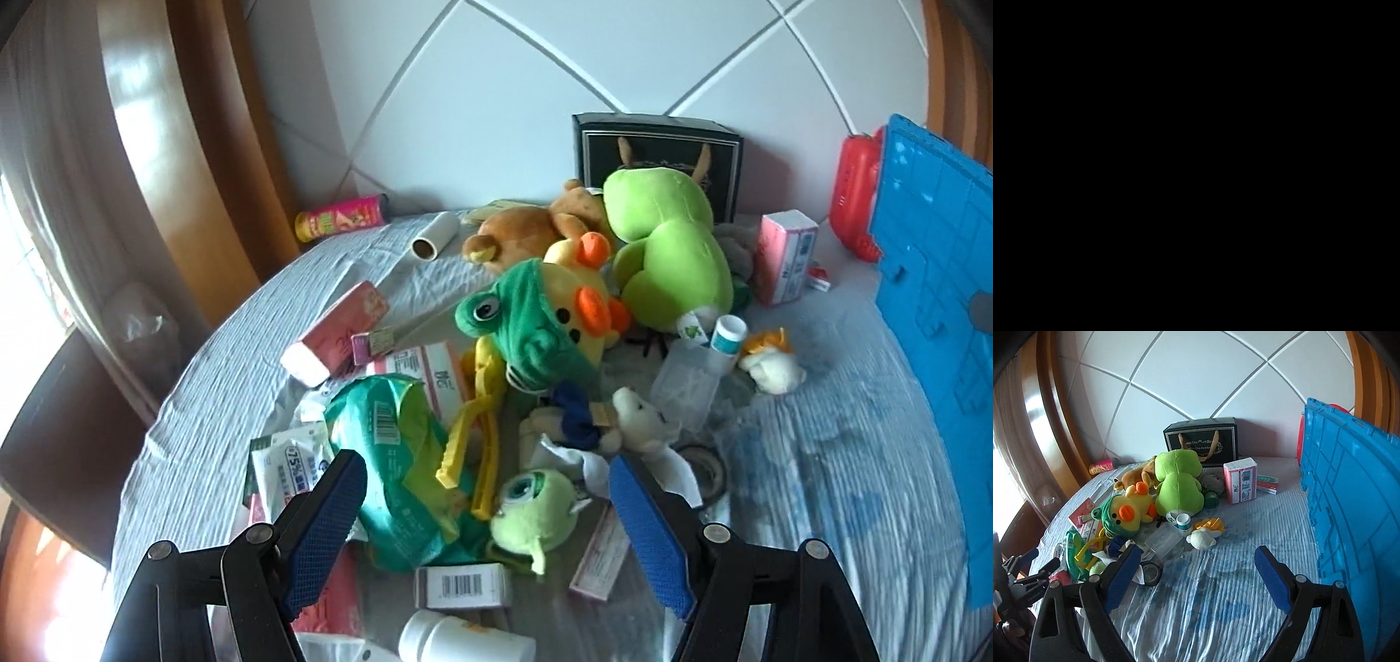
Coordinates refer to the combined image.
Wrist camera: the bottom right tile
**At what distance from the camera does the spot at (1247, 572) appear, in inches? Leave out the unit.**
11.8

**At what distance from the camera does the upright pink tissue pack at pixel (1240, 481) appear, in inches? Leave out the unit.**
15.9

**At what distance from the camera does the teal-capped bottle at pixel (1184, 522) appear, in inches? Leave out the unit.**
14.3

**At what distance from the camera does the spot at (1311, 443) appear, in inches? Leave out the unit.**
10.3

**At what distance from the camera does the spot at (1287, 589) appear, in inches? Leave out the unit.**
2.5

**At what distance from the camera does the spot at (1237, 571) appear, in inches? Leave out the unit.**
12.1

